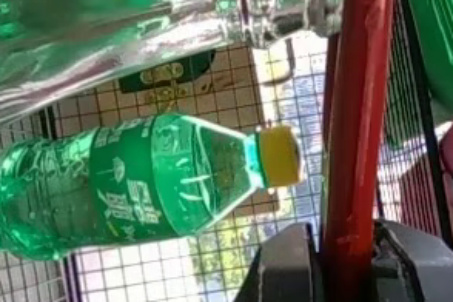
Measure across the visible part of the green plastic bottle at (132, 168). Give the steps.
Physical size ≈ 5.6 cm
Edges: (124, 122), (145, 241)
Size in pixels = √((145 − 124)² + (241 − 122)²) = 121 px
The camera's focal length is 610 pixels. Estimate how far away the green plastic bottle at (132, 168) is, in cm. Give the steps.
Depth = focal length × physical size / size in pixels = 610 × 5.6 / 121 = 28.2 cm
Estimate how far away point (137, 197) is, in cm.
27.4
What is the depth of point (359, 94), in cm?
7.5
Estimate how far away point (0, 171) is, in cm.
29.3
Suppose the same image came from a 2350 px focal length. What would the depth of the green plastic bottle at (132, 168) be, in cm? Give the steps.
Depth = focal length × physical size / size in pixels = 2350 × 5.6 / 121 = 108.8 cm
